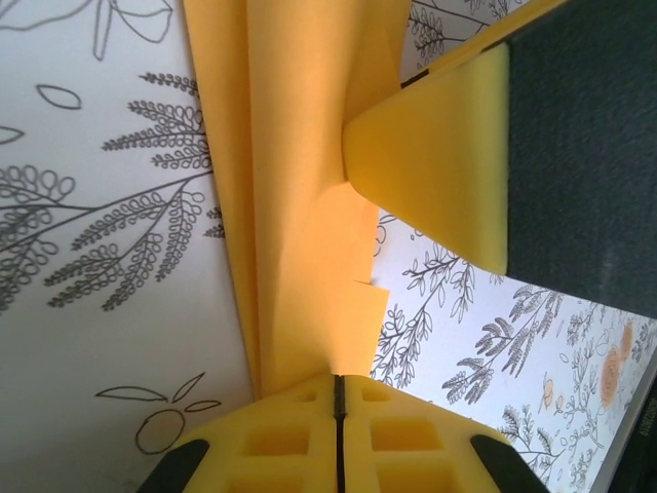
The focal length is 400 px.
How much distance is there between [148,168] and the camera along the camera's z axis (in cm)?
6.8

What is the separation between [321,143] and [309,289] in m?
0.031

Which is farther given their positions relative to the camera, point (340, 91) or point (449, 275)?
point (449, 275)

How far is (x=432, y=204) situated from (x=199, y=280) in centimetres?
4.5

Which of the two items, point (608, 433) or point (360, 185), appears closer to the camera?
point (360, 185)

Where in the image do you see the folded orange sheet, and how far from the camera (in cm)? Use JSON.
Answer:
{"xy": [298, 195], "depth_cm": 8.0}

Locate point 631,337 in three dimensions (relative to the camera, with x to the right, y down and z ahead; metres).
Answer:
(0.225, 0.068, 0.296)

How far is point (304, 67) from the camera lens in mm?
76

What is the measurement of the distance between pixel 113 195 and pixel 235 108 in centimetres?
2.7

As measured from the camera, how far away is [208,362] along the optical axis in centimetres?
7.8

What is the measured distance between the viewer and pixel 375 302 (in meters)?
0.105

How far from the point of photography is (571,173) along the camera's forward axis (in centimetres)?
5.5

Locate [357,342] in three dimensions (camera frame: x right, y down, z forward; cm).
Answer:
(0.6, 2.4, 10.0)

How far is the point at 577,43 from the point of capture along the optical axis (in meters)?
0.049

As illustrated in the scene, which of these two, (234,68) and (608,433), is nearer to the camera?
(234,68)

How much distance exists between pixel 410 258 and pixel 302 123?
55 mm

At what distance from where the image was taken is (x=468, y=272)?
0.138 m

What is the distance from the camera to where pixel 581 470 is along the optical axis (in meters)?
0.235
